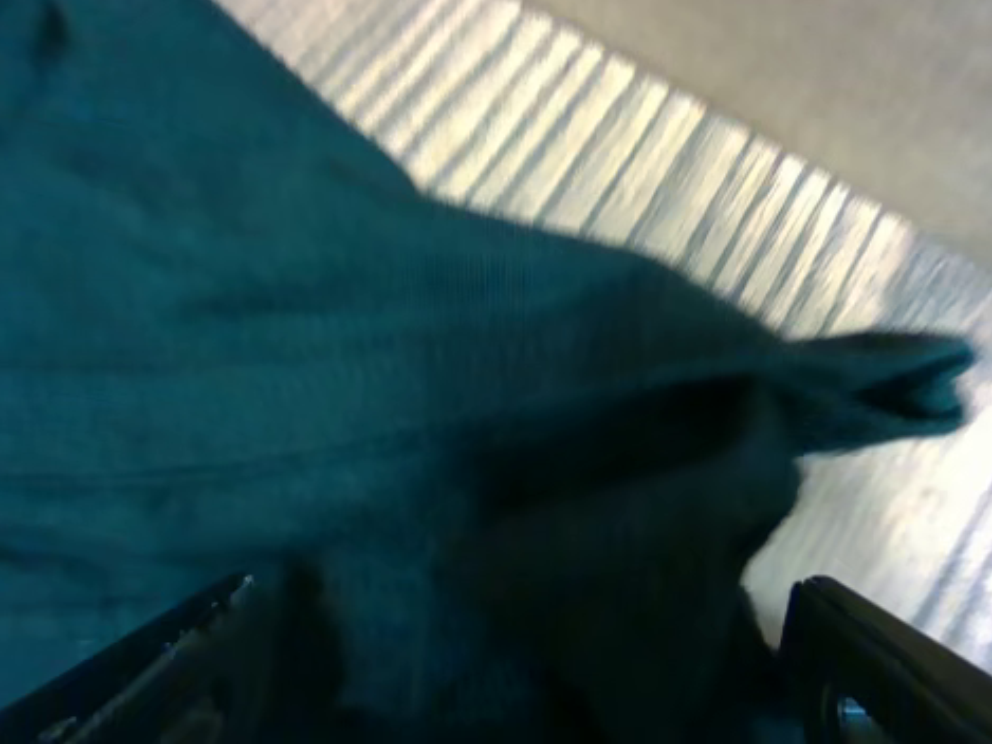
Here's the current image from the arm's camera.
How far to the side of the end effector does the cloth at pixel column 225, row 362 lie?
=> 5 centimetres to the left
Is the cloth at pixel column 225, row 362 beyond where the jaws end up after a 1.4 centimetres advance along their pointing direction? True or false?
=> True
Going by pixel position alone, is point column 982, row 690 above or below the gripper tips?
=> Below
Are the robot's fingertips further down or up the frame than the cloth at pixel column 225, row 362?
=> Down
